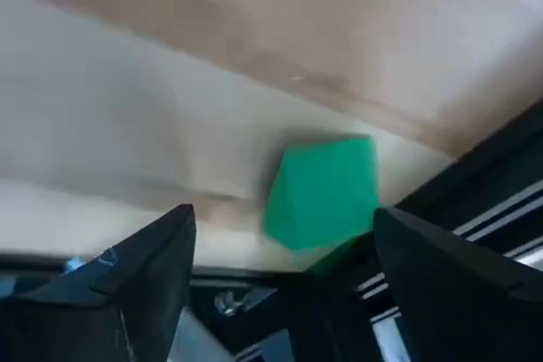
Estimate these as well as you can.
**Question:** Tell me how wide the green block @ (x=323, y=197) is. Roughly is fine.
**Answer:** 0.04 m

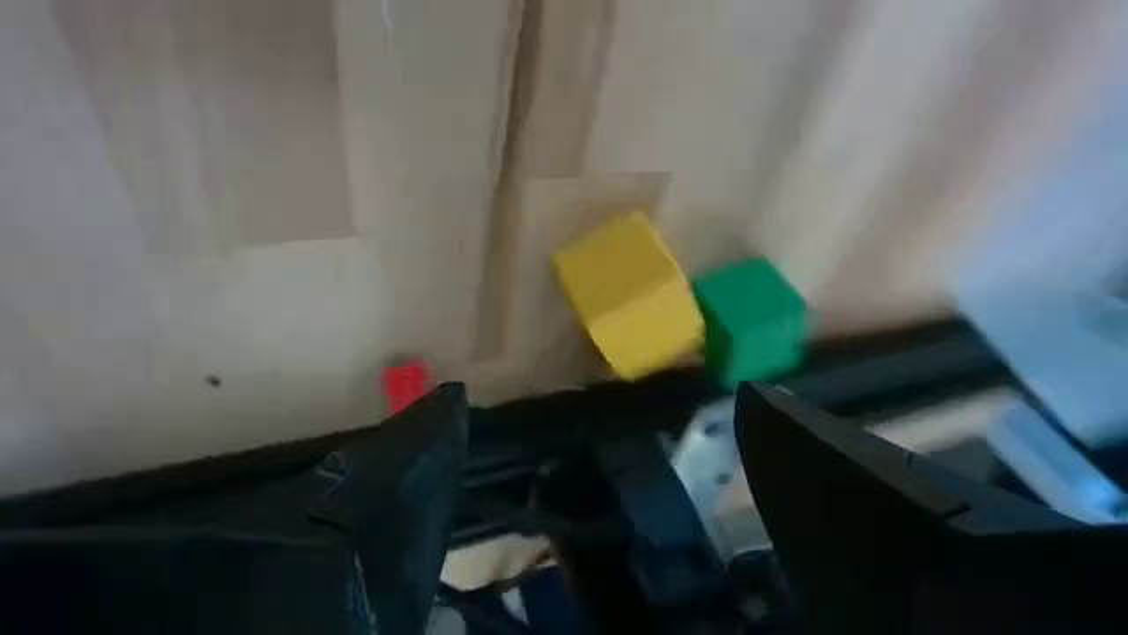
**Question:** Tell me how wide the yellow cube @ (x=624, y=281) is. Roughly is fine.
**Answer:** 0.03 m

